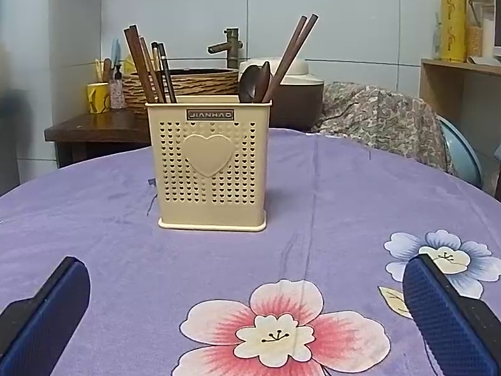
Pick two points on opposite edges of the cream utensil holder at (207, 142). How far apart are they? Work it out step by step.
Actual size: about 13.0 cm
Edge pixels: (154, 161), (266, 163)
Apparent size = sqrt((266 - 154)^2 + (163 - 161)^2) = 112 px
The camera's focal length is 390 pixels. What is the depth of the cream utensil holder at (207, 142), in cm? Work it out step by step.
Depth = focal length * actual size / apparent size = 390 * 13.0 / 112 = 45.3 cm
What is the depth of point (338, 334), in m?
0.283
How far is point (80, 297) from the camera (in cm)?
10.2
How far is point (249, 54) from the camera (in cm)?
146.1
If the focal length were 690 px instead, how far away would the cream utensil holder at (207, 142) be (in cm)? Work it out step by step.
Depth = focal length * actual size / apparent size = 690 * 13.0 / 112 = 80.1 cm
